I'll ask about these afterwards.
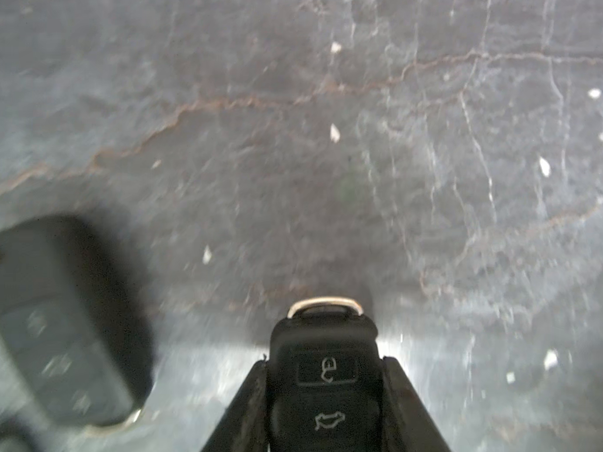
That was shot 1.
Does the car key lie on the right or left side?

left

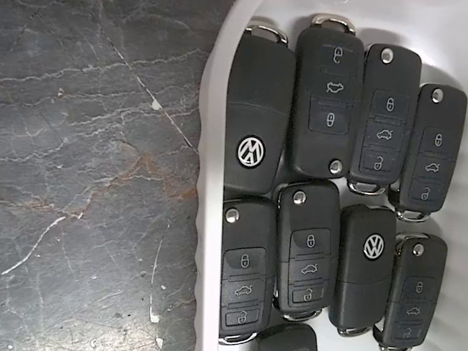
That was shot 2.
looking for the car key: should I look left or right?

right

